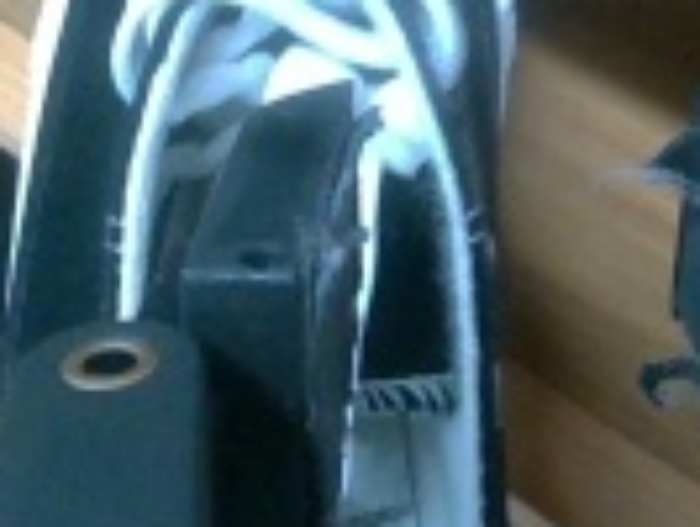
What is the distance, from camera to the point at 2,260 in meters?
0.349

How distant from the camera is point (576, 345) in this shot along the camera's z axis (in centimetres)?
20.5

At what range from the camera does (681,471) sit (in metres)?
0.189

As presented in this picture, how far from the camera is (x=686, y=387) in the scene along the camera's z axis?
7.83 inches

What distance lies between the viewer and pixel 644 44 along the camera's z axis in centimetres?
24.8

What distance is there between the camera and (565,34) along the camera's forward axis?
0.250 m

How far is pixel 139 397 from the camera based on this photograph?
0.069 m

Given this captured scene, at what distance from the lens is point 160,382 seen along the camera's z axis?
0.231 feet

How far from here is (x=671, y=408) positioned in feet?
0.643

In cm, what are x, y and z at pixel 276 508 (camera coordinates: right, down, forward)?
(-0.5, 1.6, 8.0)
